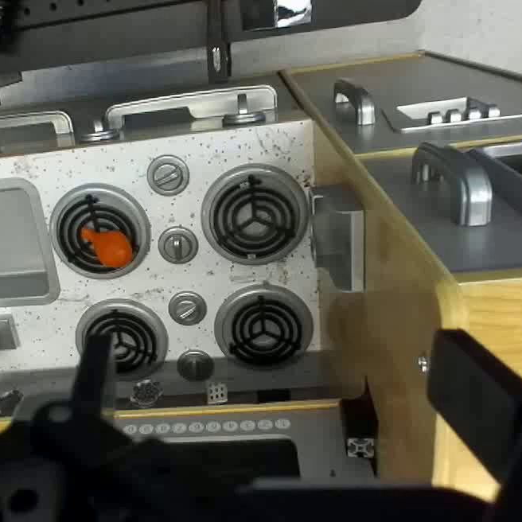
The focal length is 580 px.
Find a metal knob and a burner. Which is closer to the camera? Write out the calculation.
Metal knob: at (188, 309), depth ~ 79.5 cm
Burner: at (256, 200), depth ~ 71.7 cm
Depths: 71.7 < 79.5
Closer: burner
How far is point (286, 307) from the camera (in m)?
0.779
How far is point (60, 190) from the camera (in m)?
0.740
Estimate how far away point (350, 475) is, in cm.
46.9
